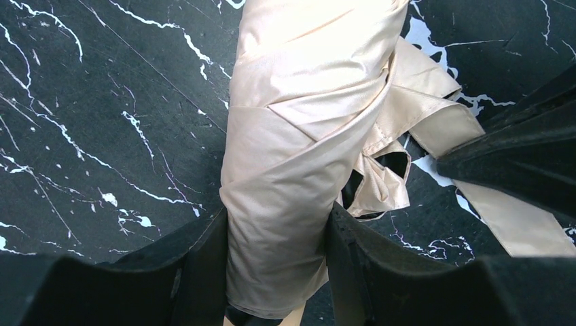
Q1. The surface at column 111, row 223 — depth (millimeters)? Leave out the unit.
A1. 162

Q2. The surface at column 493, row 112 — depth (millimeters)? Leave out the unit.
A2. 159

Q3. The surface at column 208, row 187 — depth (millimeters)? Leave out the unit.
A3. 160

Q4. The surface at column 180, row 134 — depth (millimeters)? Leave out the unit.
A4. 153

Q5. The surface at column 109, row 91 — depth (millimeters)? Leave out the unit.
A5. 147

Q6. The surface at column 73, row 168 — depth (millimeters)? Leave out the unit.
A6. 154

